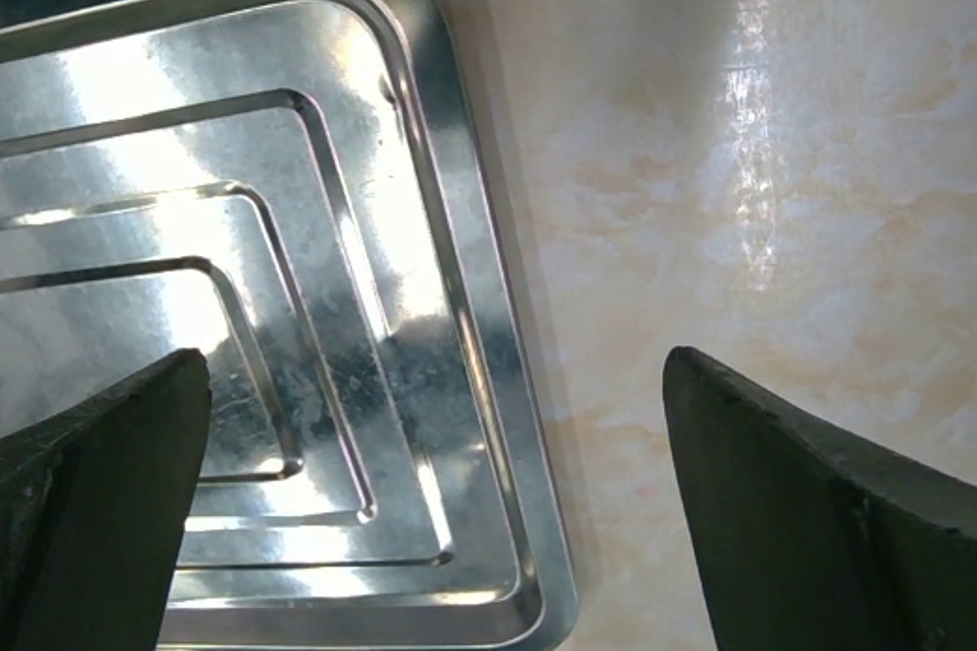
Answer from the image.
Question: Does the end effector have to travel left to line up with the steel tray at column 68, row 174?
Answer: yes

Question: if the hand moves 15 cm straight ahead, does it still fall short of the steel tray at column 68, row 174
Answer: no

